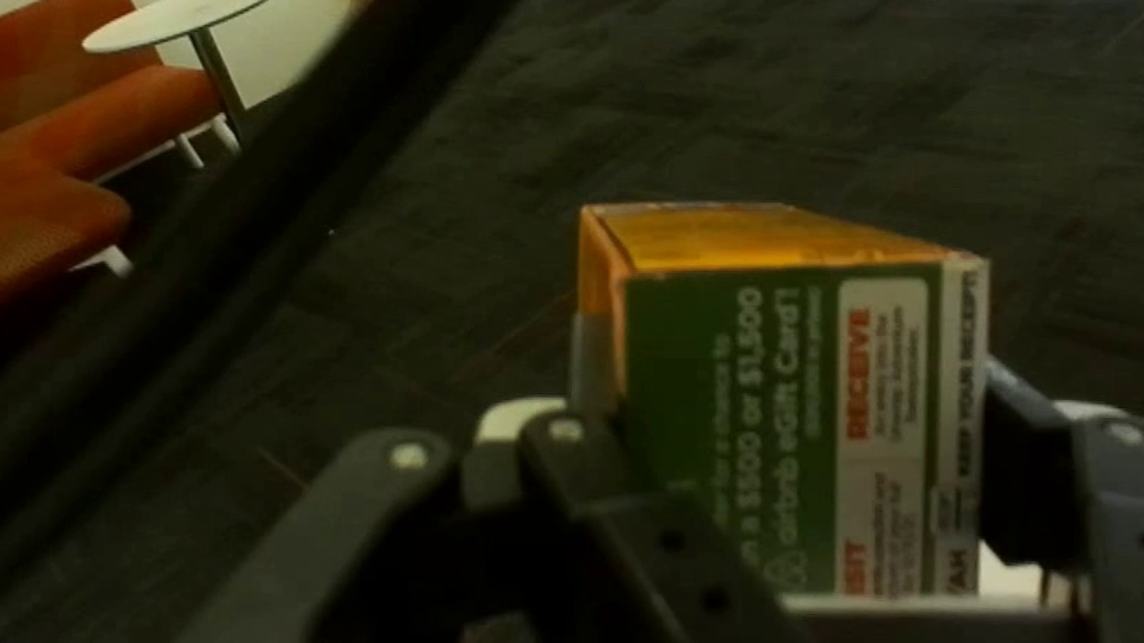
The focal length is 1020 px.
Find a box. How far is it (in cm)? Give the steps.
Pixel: (801, 322)
Edges: (621, 394), (982, 404)
Size in the image = √((982 − 621)² + (404 − 394)²) = 361 px
Actual size ≈ 4.9 cm
Depth = focal length × actual size ÷ size in the image = 1020 × 4.9 ÷ 361 = 13.8 cm
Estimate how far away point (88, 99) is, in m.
3.445
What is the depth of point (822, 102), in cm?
303.8
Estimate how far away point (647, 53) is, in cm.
386.0
